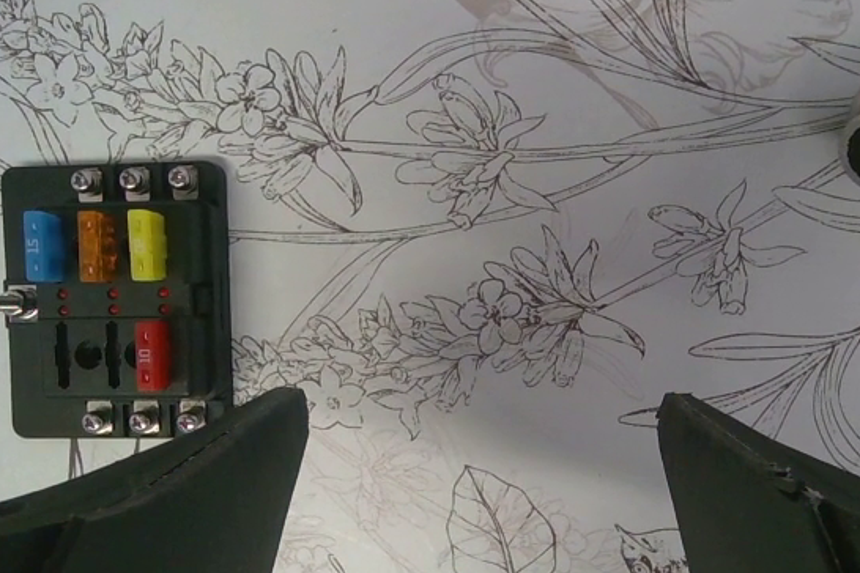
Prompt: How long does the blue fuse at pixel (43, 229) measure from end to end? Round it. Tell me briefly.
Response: Roughly 2 cm at its longest.

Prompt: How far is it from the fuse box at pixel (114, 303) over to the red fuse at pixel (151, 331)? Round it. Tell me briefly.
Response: Estimated: 2 cm.

